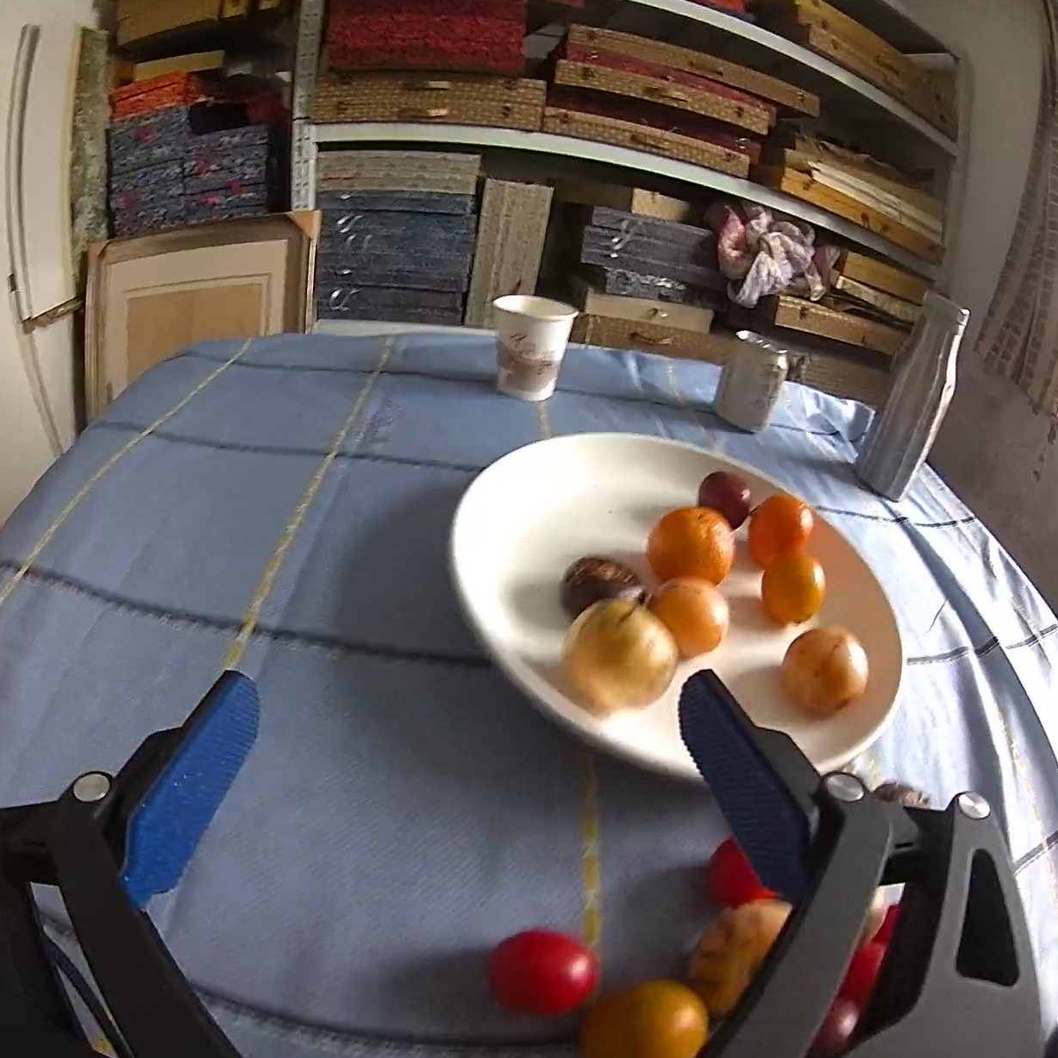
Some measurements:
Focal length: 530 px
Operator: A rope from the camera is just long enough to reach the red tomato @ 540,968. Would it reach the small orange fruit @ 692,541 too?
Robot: No
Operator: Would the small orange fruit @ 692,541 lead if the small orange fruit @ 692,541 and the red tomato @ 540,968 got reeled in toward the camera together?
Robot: No
